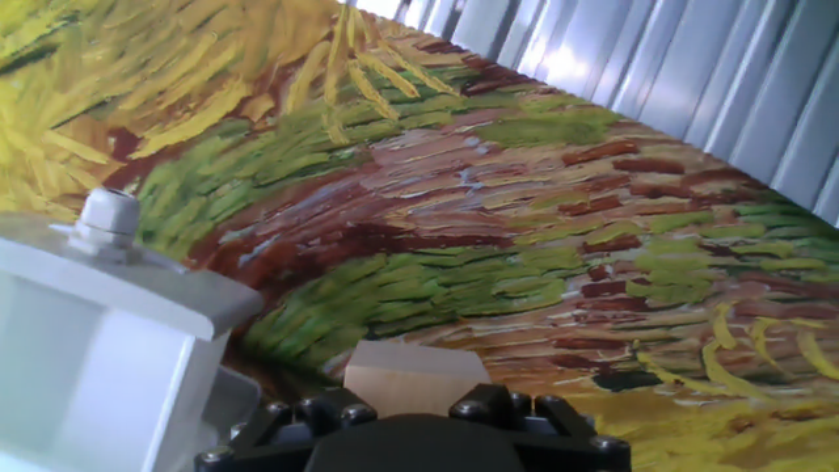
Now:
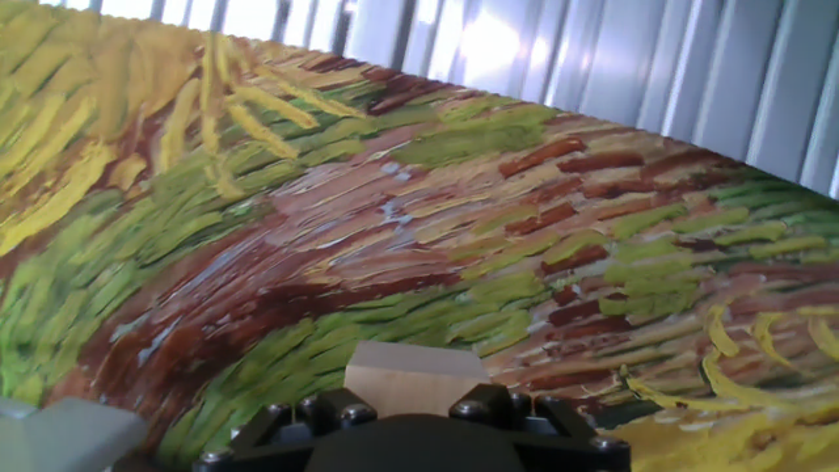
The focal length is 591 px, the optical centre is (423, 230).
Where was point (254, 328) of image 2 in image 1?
[338, 253]
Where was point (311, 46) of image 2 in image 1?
[425, 30]
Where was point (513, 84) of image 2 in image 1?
[587, 88]
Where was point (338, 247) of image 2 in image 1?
[418, 199]
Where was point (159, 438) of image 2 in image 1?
[246, 328]
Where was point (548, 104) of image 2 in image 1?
[614, 109]
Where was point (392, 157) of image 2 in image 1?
[475, 133]
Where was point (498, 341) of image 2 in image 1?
[536, 300]
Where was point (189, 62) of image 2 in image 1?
[324, 26]
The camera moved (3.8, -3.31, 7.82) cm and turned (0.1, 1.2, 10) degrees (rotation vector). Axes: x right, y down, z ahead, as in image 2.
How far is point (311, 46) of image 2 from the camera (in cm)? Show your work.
Match in image 1: (425, 30)
Lens distortion: small
Corrected for the turn = (425, 30) rotated by (-0.1, -1.2, -10) degrees = (378, 35)
Shift in x = 378 - 311 = 67 px
Pixels from centre = 378 - 423 = -45 px
Depth = (focal length × move right - pixels from centre × move ahead) / shift = (591 × 3.8 - (-45) × 7.82) / 67 = (2245.8 - (-351.9)) / 67 = 2597.7 / 67 = 38.8 cm
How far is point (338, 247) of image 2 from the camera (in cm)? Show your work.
Match in image 1: (418, 199)
Lens distortion: small
Corrected for the turn = (418, 199) rotated by (-0.1, -1.2, -10) degrees = (400, 202)
Shift in x = 400 - 338 = 62 px
Pixels from centre = 400 - 423 = -23 px
Depth = (focal length × move right - pixels from centre × move ahead) / shift = (591 × 3.8 - (-23) × 7.82) / 62 = (2245.8 - (-179.86)) / 62 = 2425.66 / 62 = 39.1 cm
